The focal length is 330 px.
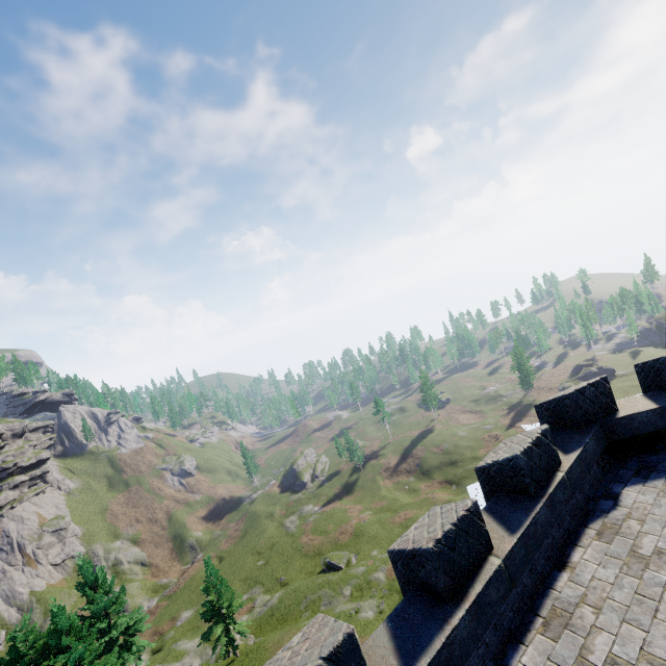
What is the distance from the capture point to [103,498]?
75562 millimetres

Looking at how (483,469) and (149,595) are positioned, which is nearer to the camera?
(483,469)

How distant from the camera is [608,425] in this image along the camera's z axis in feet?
27.2

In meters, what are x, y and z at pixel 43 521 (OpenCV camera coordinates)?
(-55.24, 36.00, 63.47)

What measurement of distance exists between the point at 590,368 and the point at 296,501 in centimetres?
7413

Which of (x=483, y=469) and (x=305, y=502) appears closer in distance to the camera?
(x=483, y=469)

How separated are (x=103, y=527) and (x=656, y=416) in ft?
302

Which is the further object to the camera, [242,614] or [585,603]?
[242,614]

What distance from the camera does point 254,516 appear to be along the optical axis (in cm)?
7075

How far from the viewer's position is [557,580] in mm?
5910

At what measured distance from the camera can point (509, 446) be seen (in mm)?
7367

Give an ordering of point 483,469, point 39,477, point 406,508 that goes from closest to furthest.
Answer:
1. point 483,469
2. point 406,508
3. point 39,477

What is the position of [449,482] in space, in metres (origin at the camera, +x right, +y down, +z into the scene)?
(22.29, 28.69, 63.97)

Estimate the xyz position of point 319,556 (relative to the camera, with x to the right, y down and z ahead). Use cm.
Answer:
(-204, 3500, 5222)

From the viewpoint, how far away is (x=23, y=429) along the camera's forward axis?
7062cm

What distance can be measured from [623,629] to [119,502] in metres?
95.4

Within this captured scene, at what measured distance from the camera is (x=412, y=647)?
15.1 ft

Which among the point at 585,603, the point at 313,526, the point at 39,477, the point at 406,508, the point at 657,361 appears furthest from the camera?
the point at 39,477

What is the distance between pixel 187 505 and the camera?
78750mm

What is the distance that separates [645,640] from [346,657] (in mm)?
4245

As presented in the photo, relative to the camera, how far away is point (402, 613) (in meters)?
5.15

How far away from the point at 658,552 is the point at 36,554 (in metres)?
86.5

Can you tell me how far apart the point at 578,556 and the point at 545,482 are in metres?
1.28
